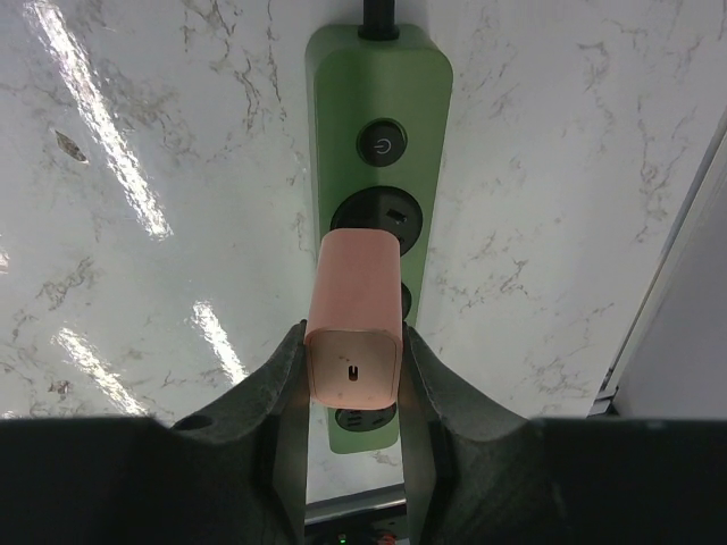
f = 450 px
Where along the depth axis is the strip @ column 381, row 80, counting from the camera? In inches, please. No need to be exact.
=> Roughly 5 in.
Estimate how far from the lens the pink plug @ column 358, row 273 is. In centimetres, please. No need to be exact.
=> Roughly 13 cm.
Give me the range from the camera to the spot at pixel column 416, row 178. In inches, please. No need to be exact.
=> Roughly 6 in.
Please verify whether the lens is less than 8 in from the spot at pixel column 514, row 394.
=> No.
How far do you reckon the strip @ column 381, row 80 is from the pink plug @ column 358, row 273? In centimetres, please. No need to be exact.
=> Roughly 6 cm.
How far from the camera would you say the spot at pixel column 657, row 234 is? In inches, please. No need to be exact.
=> Roughly 10 in.
